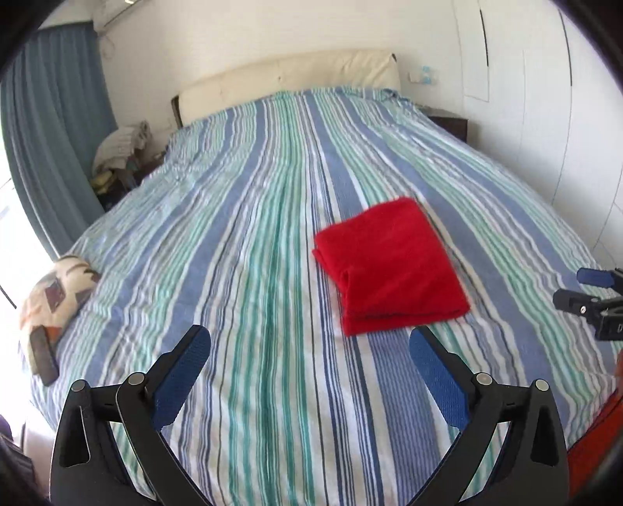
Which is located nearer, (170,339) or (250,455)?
(250,455)

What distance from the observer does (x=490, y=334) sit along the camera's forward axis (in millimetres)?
250

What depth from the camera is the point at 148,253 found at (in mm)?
538

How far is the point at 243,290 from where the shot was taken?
400 mm

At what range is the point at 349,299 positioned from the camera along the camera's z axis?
314 mm

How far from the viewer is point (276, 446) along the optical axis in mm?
210

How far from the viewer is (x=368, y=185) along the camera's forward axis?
22.83 inches

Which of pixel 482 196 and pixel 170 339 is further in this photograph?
pixel 482 196

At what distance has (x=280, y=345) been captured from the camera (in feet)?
1.04

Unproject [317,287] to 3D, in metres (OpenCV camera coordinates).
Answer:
(0.016, 0.047, 0.379)

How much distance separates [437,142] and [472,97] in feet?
4.07

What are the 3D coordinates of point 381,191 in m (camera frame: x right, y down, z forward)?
(0.178, -0.162, 0.546)

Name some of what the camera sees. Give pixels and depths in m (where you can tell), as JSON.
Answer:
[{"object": "striped bed cover", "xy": [253, 241], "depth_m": 0.493}, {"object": "cream headboard", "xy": [288, 78], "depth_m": 1.284}, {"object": "red cloth", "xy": [389, 269], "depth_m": 0.349}, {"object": "patterned cushion", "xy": [55, 296]}]

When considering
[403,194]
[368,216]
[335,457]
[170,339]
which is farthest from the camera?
[403,194]

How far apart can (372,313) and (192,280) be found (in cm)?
34.1

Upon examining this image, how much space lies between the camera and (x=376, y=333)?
0.30m

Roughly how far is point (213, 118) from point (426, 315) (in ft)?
5.64

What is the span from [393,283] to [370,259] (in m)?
0.06
